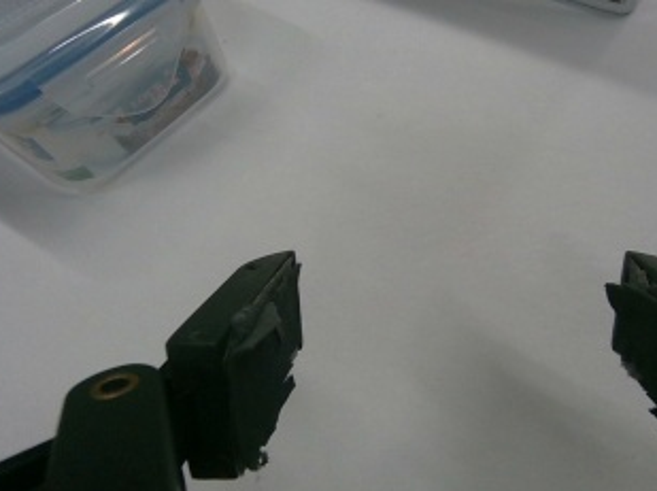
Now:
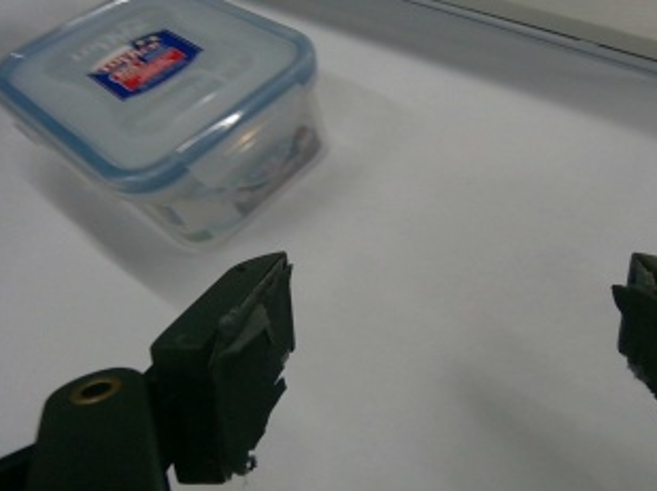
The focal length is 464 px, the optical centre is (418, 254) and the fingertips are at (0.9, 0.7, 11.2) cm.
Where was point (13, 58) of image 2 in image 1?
out of view
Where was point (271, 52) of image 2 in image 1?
out of view
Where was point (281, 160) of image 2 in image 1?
[168, 88]
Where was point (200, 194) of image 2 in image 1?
[67, 123]
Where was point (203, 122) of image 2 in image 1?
[57, 36]
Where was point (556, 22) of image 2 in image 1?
out of view
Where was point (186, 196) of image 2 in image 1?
[48, 125]
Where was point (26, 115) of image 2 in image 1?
out of view
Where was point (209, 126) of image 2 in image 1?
[64, 41]
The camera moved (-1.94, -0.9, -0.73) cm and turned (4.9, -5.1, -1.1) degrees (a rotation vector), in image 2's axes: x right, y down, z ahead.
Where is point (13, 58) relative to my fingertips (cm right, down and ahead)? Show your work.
Match in image 1: out of view, so can't triangulate
Estimated depth ≈ 19.5 cm
Right of the camera = (x − centre x) × depth / focal length = (13 − 418) × 19.5 / 464 = -17.0 cm
Down from the camera = (y − centre y) × depth / focal length = (58 − 254) × 19.5 / 464 = -8.2 cm
From the fingertips = (right, down, depth) − fingertips = (-17.0, -8.2, 19.5) − (0.9, 0.7, 11.2) = (-17.9, -8.9, 8.3) cm
Would the fingertips close on that exact spot? no
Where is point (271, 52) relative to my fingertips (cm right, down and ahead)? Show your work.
Match in image 1: out of view, so can't triangulate
Estimated depth ≈ 17.5 cm
Right of the camera = (x − centre x) × depth / focal length = (271 − 418) × 17.5 / 464 = -5.5 cm
Down from the camera = (y − centre y) × depth / focal length = (52 − 254) × 17.5 / 464 = -7.6 cm
From the fingertips = (right, down, depth) − fingertips = (-5.5, -7.6, 17.5) − (0.9, 0.7, 11.2) = (-6.4, -8.3, 6.3) cm
Would the fingertips close on that exact spot? no
